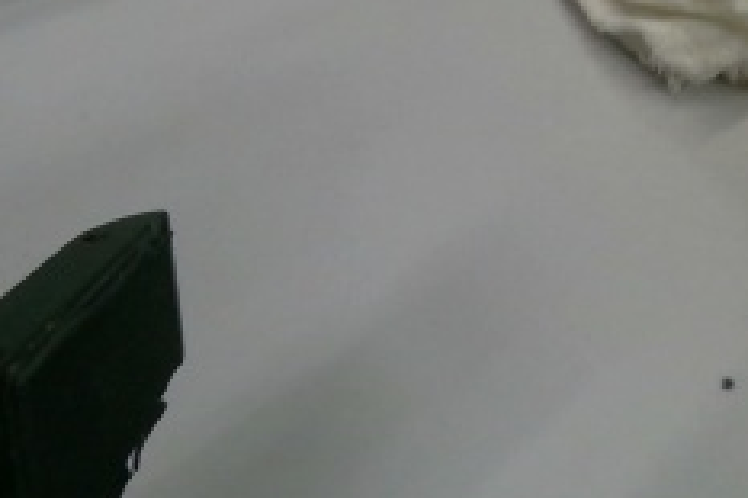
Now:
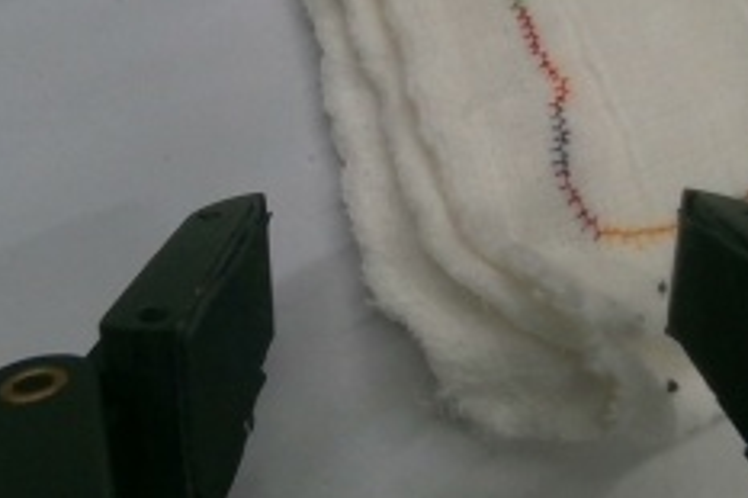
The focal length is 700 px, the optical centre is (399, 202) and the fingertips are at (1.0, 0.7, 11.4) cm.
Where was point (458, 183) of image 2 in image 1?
out of view
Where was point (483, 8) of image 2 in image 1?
out of view
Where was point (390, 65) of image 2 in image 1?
out of view
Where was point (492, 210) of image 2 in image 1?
out of view
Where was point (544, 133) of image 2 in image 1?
out of view
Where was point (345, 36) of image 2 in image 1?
out of view
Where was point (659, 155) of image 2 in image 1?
out of view
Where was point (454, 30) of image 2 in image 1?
out of view
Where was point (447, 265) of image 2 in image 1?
[639, 1]
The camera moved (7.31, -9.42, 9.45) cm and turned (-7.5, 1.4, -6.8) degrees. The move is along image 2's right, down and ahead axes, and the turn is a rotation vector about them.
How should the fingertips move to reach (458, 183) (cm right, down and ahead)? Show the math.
Match in image 1: out of view, so can't triangulate
Depth: about 13.5 cm
Right of the camera = (x - centre x) * depth / focal length = (458 - 399) * 13.5 / 700 = 1.1 cm
Down from the camera = (y - centre y) * depth / focal length = (183 - 202) * 13.5 / 700 = -0.4 cm
From the fingertips = (right, down, depth) - fingertips = (1.1, -0.4, 13.5) - (1.0, 0.7, 11.4) = (0.1, -1.1, 2.1) cm
Between the fingers? no
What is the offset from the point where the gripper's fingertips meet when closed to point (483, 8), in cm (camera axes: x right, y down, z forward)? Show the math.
Match in image 1: out of view, so can't triangulate
Depth: about 15.6 cm
Right of the camera = (x - centre x) * depth / focal length = (483 - 399) * 15.6 / 700 = 1.9 cm
Down from the camera = (y - centre y) * depth / focal length = (8 - 202) * 15.6 / 700 = -4.3 cm
From the fingertips = (right, down, depth) - fingertips = (1.9, -4.3, 15.6) - (1.0, 0.7, 11.4) = (0.9, -5.0, 4.2) cm
Between the fingers? no
